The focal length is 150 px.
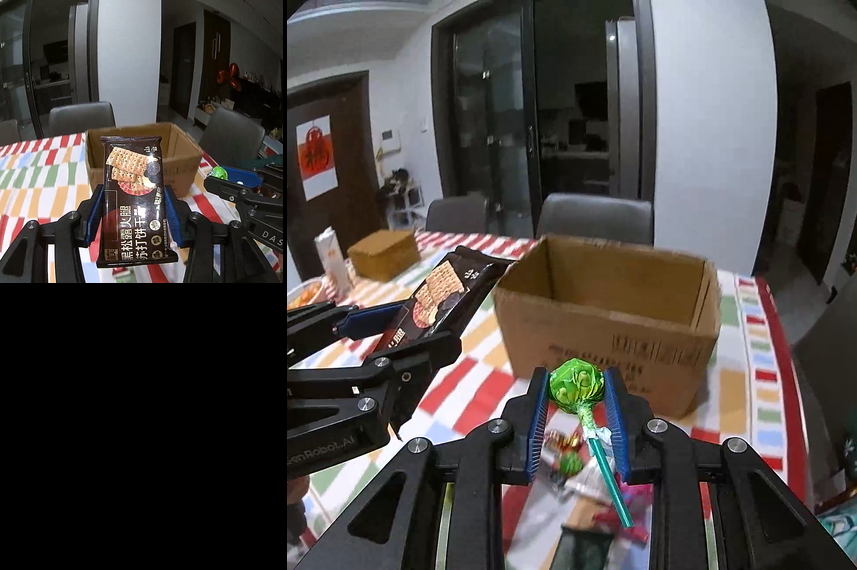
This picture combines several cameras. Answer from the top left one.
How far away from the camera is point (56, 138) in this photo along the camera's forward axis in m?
0.600

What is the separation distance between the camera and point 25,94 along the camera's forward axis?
1.133 m

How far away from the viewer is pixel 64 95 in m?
2.892

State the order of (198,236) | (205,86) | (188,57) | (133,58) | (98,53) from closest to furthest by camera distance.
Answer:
(198,236)
(98,53)
(133,58)
(205,86)
(188,57)

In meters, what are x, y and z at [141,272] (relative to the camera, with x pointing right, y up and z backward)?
(0.004, -0.243, -0.187)

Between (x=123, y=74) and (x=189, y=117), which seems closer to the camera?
(x=123, y=74)

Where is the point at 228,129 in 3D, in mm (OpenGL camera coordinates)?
(508, 80, -738)

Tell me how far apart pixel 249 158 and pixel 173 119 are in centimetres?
238.1

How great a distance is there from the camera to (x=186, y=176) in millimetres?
298

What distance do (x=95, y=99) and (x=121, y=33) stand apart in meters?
0.701

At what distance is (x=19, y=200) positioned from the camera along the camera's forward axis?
0.285 m

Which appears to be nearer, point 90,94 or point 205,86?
point 90,94

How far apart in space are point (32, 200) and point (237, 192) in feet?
1.502

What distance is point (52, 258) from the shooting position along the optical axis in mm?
179

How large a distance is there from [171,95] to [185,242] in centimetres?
375.1

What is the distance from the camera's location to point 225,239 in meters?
0.059

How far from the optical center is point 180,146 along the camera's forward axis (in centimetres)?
36.7

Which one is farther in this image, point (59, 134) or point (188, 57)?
point (188, 57)

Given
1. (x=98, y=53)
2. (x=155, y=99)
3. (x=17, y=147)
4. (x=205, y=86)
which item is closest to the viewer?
(x=17, y=147)

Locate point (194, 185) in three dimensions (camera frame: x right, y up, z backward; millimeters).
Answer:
(158, -129, -396)

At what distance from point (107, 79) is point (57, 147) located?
36.39 inches

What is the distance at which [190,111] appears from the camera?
2.749m

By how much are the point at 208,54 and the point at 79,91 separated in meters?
2.153
